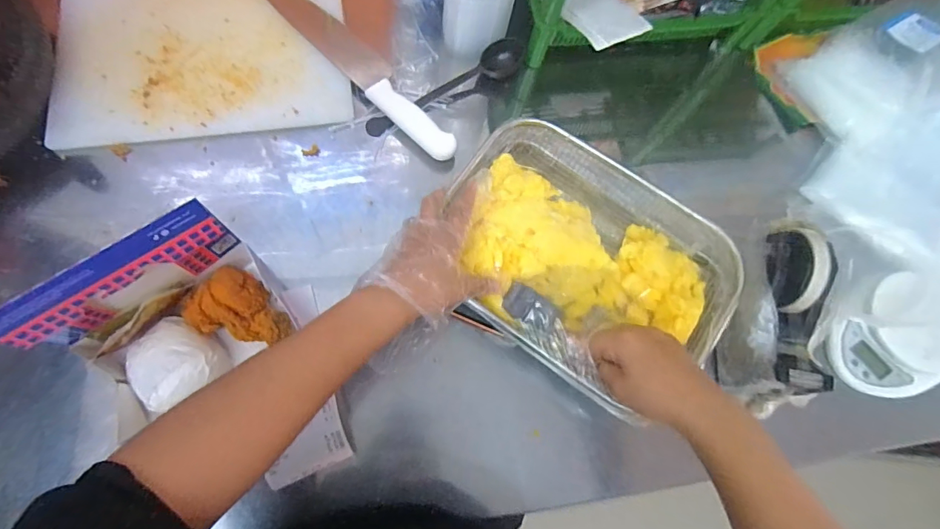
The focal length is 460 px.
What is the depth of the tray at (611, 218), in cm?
47.9
